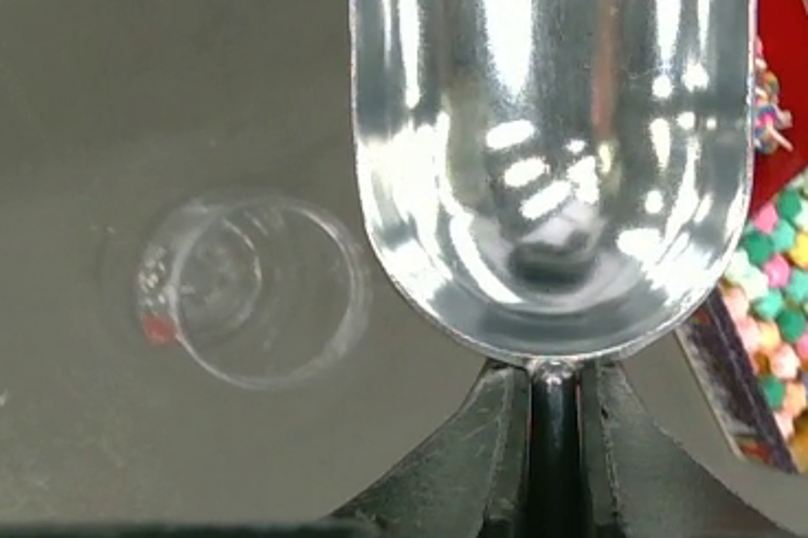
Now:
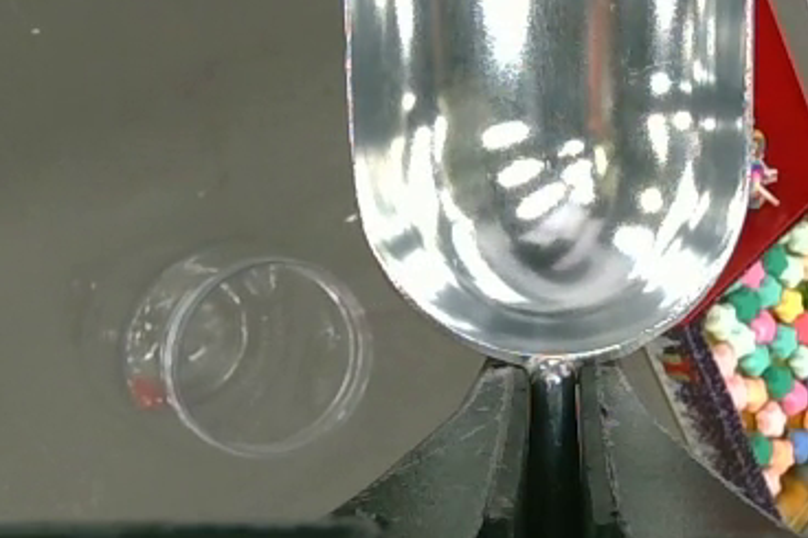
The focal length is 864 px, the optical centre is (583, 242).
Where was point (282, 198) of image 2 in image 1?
[291, 144]
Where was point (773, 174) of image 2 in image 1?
[787, 118]
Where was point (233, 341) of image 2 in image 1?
[247, 284]
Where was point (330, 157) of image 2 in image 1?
[337, 103]
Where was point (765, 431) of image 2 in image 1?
[777, 373]
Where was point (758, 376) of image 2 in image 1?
[771, 319]
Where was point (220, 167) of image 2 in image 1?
[230, 115]
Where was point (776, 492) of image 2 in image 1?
[788, 435]
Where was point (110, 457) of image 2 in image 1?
[133, 394]
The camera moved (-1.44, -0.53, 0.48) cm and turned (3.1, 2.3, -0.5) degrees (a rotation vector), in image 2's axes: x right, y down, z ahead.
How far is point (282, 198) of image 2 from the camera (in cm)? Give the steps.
In image 1: (291, 144)
Lens distortion: small
Without the rotation = (291, 144) rotated by (-3.1, -2.3, 0.5) degrees = (254, 187)
Shift in x = 254 - 282 = -28 px
Pixels from centre = 254 - 583 = -329 px
Depth = (focal length · move right - pixels from centre · move ahead) / shift = (864 · (-1.44) - (-329) · 0.48) / (-28) = (-1244.16 - (-157.92)) / (-28) = -1086.24 / (-28) = 38.8 cm
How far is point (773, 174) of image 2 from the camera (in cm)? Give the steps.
In image 1: (787, 118)
Lens distortion: small
Without the rotation = (787, 118) rotated by (-3.1, -2.3, 0.5) degrees = (750, 168)
Shift in x = 750 - 773 = -23 px
Pixels from centre = 750 - 583 = 167 px
Depth = (focal length · move right - pixels from centre · move ahead) / shift = (864 · (-1.44) - 167 · 0.48) / (-23) = (-1244.16 - 80.16) / (-23) = -1324.32 / (-23) = 57.6 cm
